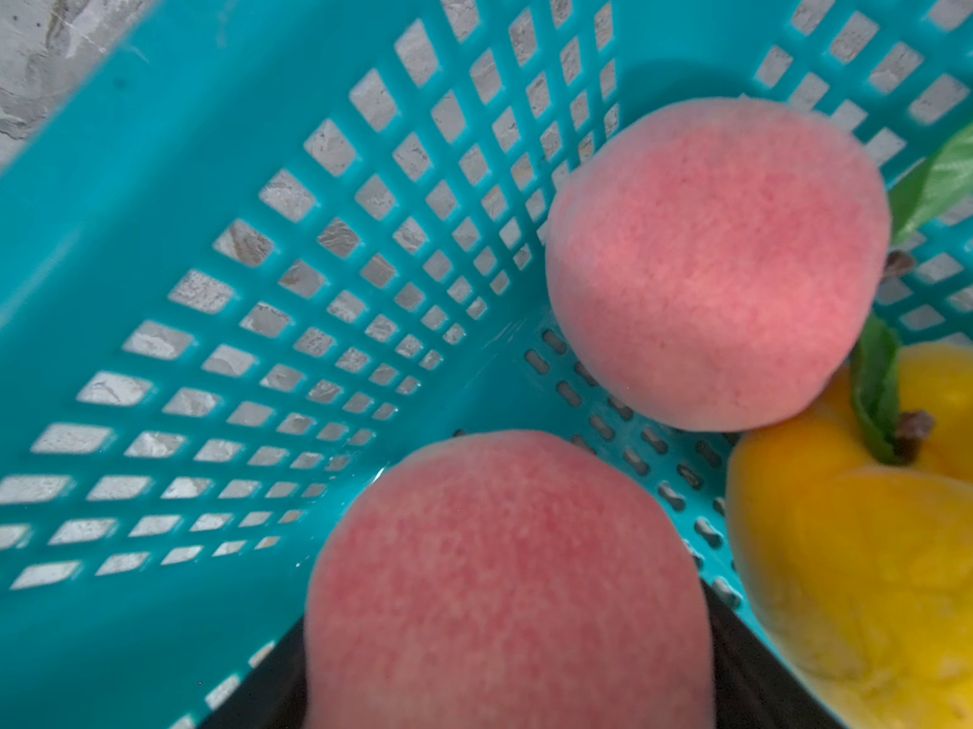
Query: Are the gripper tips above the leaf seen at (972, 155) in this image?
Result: no
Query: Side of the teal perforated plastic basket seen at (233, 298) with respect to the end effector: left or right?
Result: left
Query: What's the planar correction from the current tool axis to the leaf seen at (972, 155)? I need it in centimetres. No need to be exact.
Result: right 9 centimetres, up 8 centimetres
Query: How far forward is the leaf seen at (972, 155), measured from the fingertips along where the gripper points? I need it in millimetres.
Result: roughly 28 millimetres
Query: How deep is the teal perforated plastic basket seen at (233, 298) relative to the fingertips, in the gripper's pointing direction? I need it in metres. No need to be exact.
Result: roughly 0.01 metres
